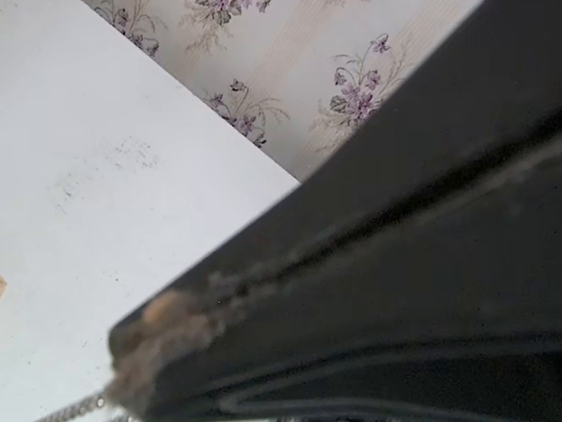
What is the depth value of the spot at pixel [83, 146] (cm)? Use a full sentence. From the lens, the spot at pixel [83, 146] is about 59.2 cm away.
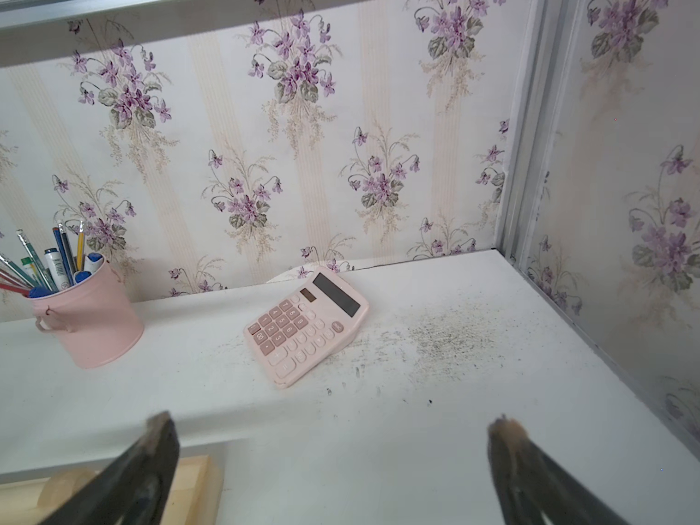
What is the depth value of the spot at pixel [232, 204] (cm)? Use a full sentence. From the lens, the spot at pixel [232, 204] is about 49.1 cm away.
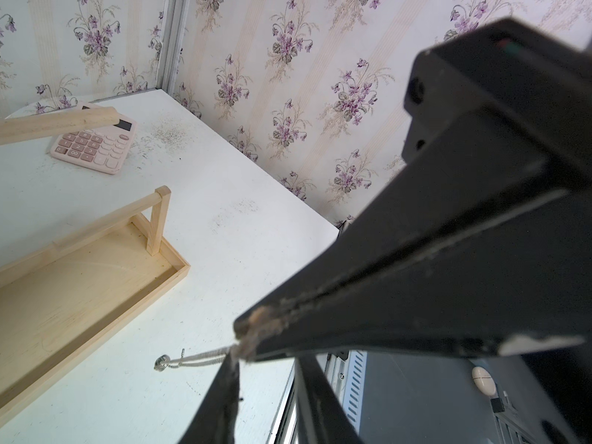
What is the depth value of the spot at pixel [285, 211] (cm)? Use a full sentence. From the lens, the spot at pixel [285, 211] is about 71.0 cm away.
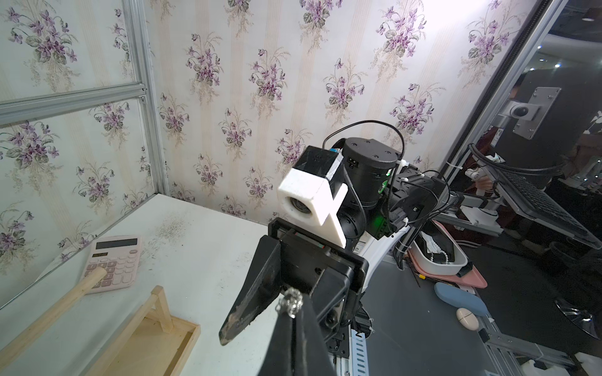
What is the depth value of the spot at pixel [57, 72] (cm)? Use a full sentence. From the lens, the spot at pixel [57, 72] is about 50.2 cm away.
